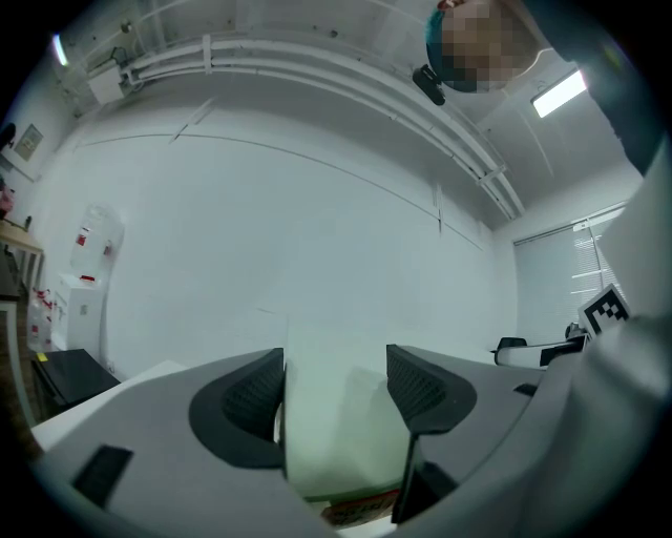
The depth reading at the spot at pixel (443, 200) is 148.6 centimetres.
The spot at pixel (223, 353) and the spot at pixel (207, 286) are 36.9 centimetres apart.
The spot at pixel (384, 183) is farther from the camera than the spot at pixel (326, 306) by 32.8 centimetres.
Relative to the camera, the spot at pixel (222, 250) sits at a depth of 77.0 centimetres.
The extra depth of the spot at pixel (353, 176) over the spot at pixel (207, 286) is 42.1 centimetres.
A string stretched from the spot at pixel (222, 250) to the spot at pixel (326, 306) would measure 67.0 centimetres.
